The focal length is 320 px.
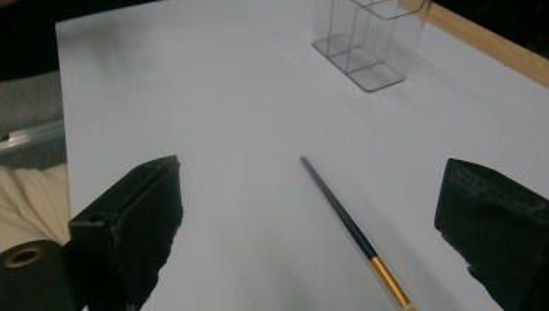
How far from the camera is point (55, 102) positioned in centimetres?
135.4

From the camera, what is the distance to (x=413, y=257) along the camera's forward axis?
0.748 ft

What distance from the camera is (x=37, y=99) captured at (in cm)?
137.3

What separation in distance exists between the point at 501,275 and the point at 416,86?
0.33 meters

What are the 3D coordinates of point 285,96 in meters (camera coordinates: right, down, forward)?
(0.012, -0.066, 0.356)

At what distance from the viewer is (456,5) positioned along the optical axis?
54.87 inches

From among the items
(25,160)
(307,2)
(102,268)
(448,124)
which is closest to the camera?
(102,268)

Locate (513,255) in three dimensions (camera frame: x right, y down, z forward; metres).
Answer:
(0.052, 0.021, 0.067)

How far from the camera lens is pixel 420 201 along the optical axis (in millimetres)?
261

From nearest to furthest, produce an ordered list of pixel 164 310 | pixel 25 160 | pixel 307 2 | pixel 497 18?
pixel 164 310 < pixel 307 2 < pixel 25 160 < pixel 497 18

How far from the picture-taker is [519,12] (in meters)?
1.39

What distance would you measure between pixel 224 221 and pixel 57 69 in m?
1.37

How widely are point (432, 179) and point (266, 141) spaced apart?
0.15m

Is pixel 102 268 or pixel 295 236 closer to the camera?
pixel 102 268

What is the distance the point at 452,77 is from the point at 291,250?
29.2cm

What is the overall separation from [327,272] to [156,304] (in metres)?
0.12

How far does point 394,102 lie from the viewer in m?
0.34

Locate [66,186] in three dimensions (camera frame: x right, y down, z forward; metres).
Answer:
(-0.223, 0.033, 0.336)

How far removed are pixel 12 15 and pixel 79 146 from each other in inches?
44.96

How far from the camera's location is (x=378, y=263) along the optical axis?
221 millimetres

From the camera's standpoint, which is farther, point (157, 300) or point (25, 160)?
point (25, 160)

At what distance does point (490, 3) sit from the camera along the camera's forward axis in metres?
1.32
